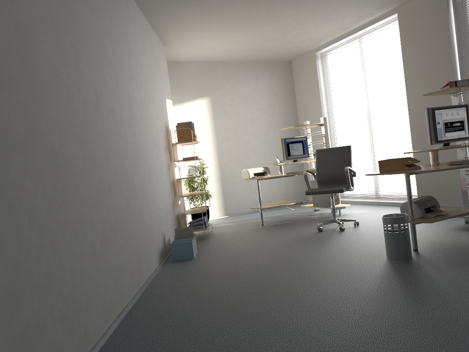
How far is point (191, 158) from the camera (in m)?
6.005
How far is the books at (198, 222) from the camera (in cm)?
594.6
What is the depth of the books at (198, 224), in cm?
594.7
